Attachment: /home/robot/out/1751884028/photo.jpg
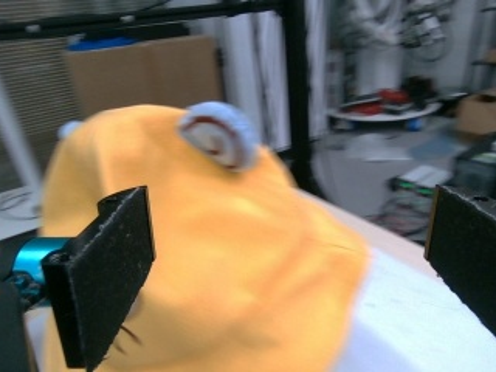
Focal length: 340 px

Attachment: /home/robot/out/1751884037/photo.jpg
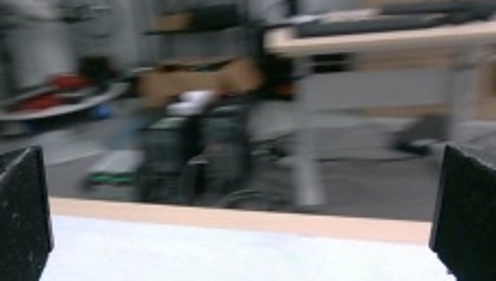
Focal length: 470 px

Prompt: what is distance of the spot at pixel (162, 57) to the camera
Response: Roughly 334.2 centimetres.

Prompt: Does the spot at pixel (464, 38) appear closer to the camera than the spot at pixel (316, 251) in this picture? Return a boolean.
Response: False

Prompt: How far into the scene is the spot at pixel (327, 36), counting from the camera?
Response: Roughly 148.2 centimetres.

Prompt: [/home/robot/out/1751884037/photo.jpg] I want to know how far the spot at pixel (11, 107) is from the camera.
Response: Roughly 271.6 centimetres.

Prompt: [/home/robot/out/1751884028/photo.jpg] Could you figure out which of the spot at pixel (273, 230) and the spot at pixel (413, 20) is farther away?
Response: The spot at pixel (413, 20).

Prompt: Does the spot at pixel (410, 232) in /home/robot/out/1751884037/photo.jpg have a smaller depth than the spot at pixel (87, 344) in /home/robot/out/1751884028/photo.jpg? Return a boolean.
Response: False

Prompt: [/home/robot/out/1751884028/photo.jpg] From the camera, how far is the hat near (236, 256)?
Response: Roughly 17.3 centimetres.

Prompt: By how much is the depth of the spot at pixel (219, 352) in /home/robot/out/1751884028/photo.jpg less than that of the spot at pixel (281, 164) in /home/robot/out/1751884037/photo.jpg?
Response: 195.6 centimetres.

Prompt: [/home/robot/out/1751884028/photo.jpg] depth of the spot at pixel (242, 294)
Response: Roughly 16.5 centimetres.

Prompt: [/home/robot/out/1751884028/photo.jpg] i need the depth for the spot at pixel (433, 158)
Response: Roughly 214.0 centimetres.

